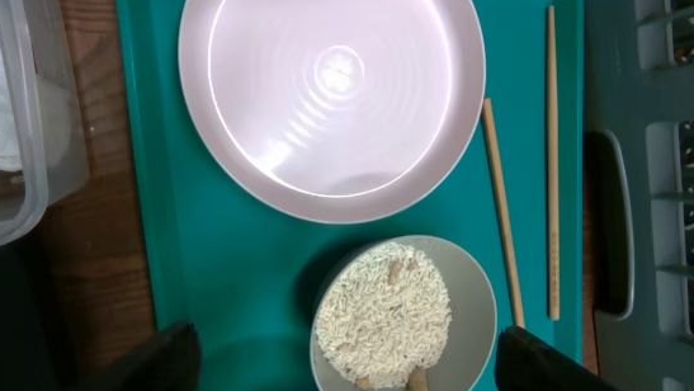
| the spot at pixel (x=515, y=259) distance from lens | 31 centimetres |
| viewer distance to the spot at pixel (x=249, y=375) | 27 centimetres |
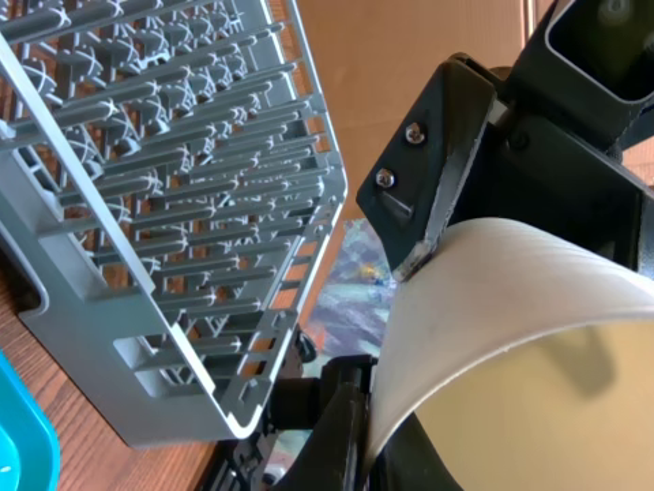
| the spot at pixel (x=620, y=224) distance from lens | 15 centimetres |
| viewer distance to the spot at pixel (x=135, y=79) | 41 centimetres |
